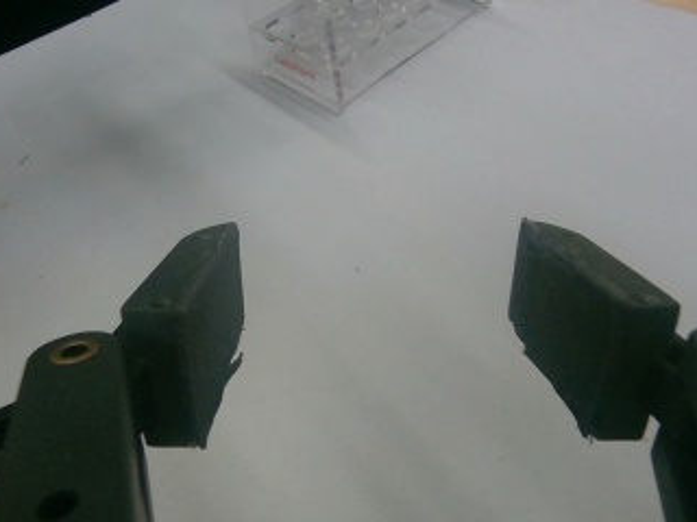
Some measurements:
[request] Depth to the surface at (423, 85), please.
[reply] approximately 29 centimetres
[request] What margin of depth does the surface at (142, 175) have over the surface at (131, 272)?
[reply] approximately 4 centimetres
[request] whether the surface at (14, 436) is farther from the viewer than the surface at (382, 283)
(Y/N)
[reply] N
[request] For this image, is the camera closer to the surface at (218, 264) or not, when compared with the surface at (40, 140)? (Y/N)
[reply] Y
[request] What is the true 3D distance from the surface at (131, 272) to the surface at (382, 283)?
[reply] approximately 12 centimetres
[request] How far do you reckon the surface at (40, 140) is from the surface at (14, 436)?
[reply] approximately 32 centimetres
